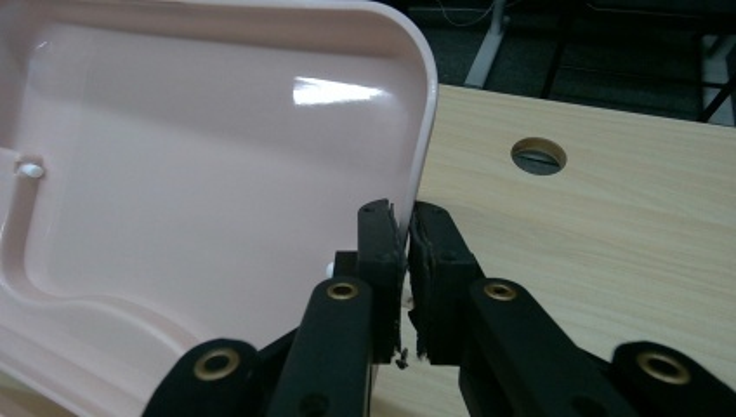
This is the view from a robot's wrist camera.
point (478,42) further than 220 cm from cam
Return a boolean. False
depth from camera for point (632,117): 37.3 cm, roughly.
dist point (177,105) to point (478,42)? Close to 159.6 cm.
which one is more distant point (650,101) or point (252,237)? My answer is point (650,101).
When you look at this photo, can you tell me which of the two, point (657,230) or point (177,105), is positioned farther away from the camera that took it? My answer is point (657,230).
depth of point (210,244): About 18.0 cm from the camera.
